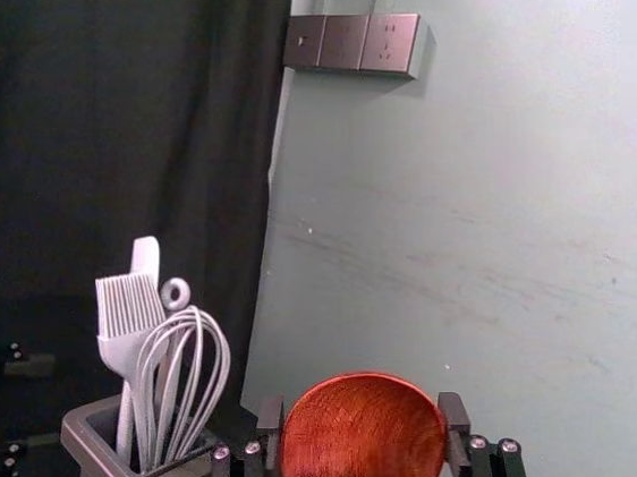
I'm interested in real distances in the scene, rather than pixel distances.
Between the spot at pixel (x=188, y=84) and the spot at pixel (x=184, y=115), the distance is 53 millimetres.
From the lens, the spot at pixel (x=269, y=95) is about 845 millimetres away.
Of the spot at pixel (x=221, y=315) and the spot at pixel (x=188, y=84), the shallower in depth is the spot at pixel (x=188, y=84).
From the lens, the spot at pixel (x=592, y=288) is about 576 millimetres away.
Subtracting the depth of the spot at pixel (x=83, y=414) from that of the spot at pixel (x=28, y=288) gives 485 millimetres.
